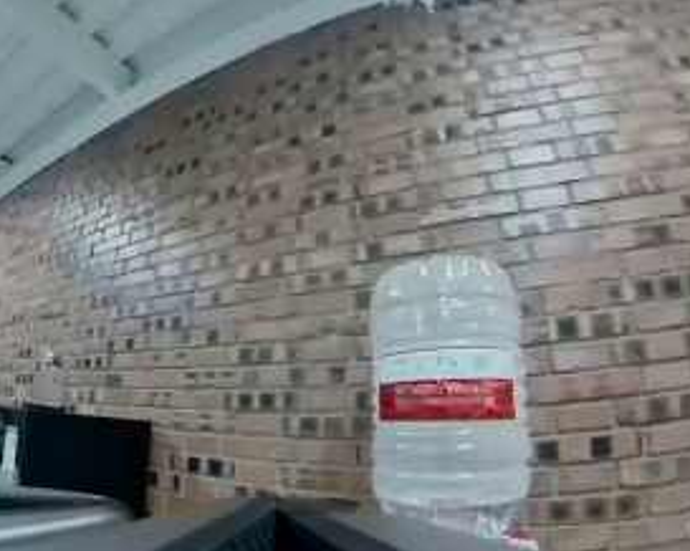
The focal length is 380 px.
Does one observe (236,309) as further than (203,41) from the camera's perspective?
No

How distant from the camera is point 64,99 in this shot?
194.9 cm

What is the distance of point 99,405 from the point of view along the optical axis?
109.7 cm

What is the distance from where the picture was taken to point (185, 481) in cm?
91.0

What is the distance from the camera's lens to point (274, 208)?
3.649 feet

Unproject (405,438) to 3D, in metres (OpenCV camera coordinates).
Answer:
(0.090, 0.227, 0.514)

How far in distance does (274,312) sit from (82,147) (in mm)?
1634

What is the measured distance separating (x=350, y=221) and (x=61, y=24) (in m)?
1.845

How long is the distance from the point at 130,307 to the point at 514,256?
1.187 metres

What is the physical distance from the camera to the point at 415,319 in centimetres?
56.0

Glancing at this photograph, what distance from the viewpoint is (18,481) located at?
0.576m

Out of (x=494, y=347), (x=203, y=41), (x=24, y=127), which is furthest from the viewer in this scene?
(x=24, y=127)

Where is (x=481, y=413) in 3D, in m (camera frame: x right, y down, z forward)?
(0.187, 0.180, 0.490)

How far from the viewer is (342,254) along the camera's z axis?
0.991m

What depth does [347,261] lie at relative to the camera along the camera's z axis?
97.9cm

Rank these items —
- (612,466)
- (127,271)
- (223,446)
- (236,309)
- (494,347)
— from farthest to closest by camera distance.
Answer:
(127,271) → (236,309) → (223,446) → (612,466) → (494,347)

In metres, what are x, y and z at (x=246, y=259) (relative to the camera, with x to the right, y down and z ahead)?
(-0.285, -0.050, 1.087)

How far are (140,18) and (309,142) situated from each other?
1.364 metres

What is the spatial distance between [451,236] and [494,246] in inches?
4.01

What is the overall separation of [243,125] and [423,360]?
1.103 meters

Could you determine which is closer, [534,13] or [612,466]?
[612,466]

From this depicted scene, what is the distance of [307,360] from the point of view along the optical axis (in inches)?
36.36

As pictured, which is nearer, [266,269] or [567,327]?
[567,327]
